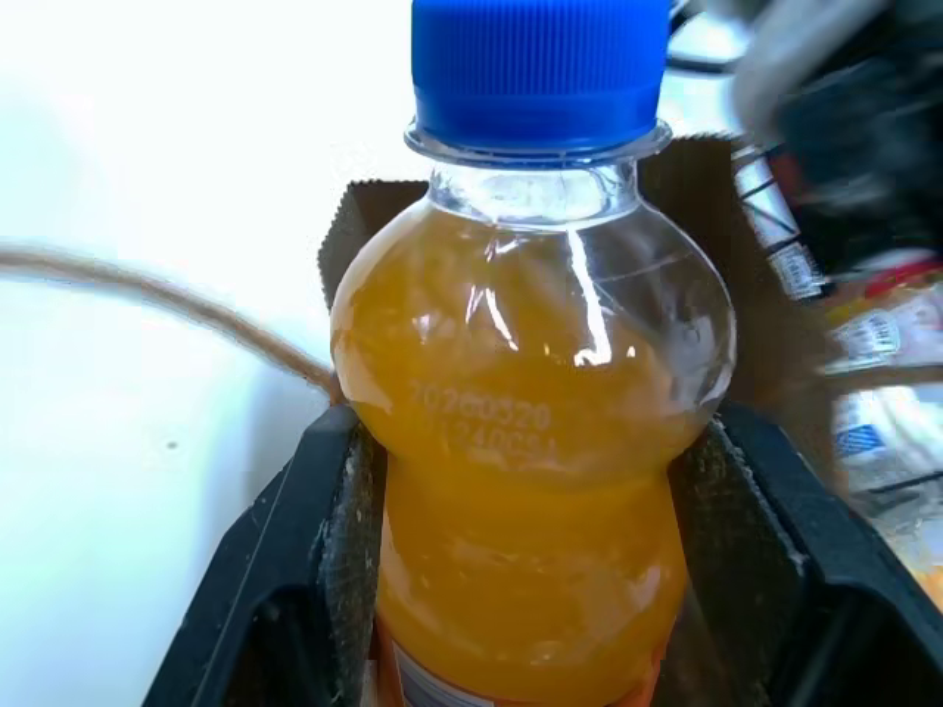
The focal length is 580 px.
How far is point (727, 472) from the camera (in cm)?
7.4
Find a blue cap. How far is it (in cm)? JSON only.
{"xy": [512, 74], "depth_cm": 5.8}
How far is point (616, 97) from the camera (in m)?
0.060
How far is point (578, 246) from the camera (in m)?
0.071
